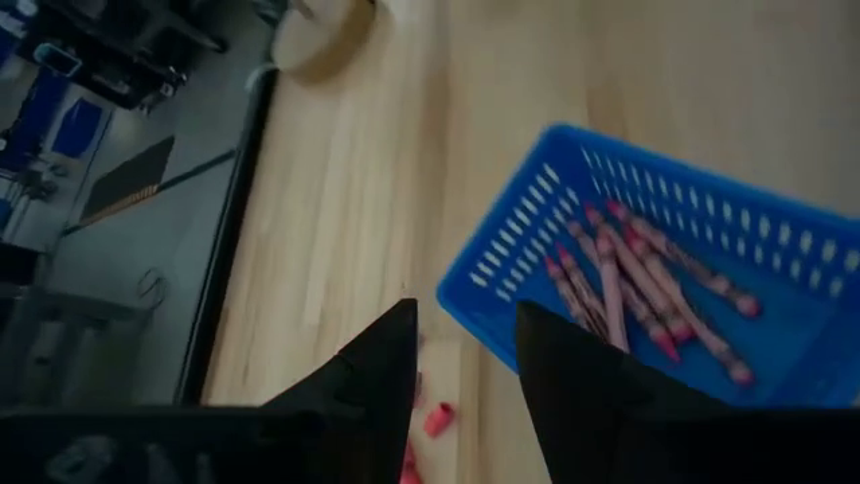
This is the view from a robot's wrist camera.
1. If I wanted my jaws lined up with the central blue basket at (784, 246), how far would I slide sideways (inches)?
right by 5.1
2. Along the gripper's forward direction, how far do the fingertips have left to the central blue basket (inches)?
2.6
